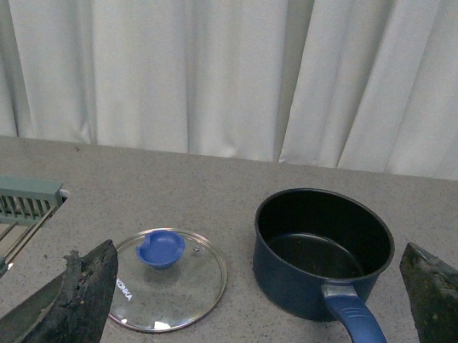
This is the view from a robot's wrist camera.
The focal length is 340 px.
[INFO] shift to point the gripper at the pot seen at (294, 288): Right: 66 mm and down: 217 mm.
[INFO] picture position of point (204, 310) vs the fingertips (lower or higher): Lower.
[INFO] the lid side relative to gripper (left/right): Left.
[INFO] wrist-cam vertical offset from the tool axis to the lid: Down: 258 mm.
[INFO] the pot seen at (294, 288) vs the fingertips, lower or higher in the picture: Lower.
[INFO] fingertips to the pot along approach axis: 193 mm.
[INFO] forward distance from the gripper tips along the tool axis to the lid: 220 mm.
